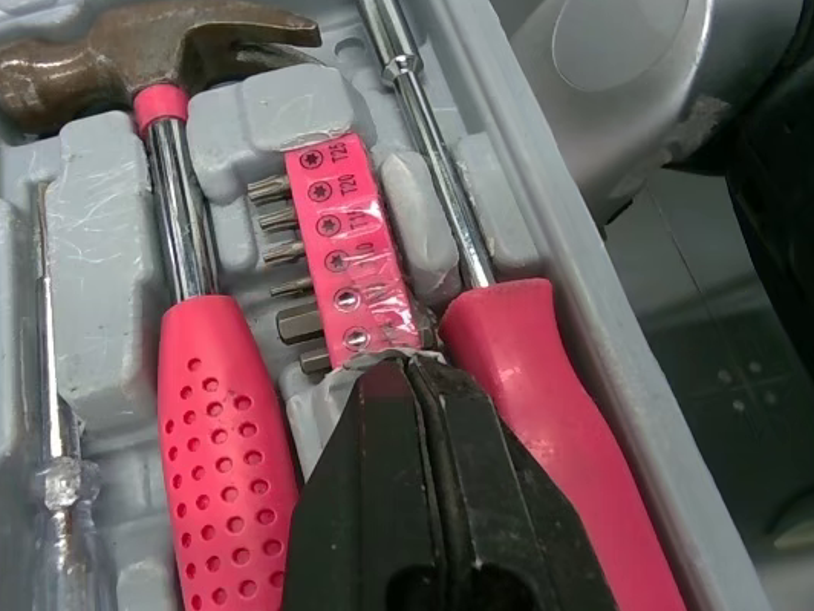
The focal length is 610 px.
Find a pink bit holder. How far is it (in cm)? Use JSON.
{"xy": [337, 239], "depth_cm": 10.1}
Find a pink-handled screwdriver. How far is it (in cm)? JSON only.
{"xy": [536, 409], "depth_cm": 8.3}
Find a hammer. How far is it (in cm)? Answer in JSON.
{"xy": [170, 150], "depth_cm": 11.5}
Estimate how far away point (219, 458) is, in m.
0.090
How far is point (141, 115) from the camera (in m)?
0.117
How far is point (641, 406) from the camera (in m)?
0.085
